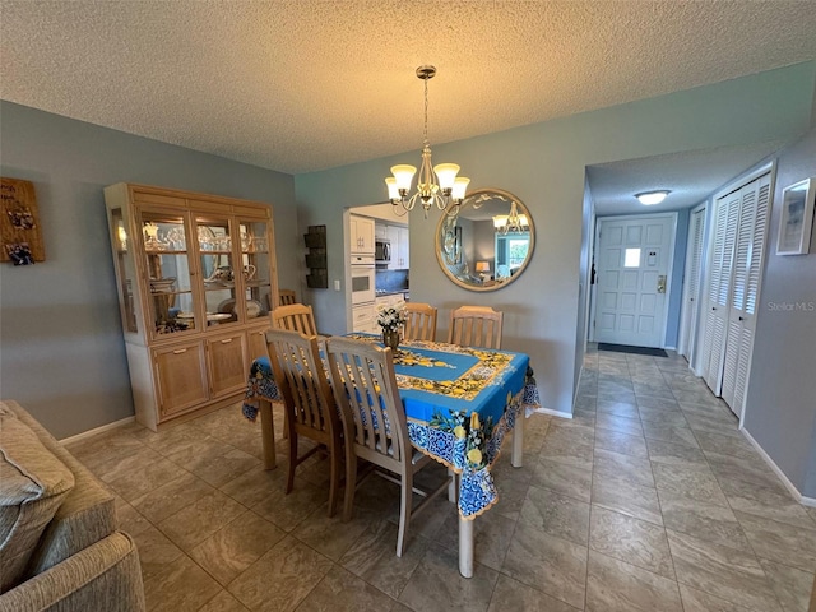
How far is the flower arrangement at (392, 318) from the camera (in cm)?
219.7
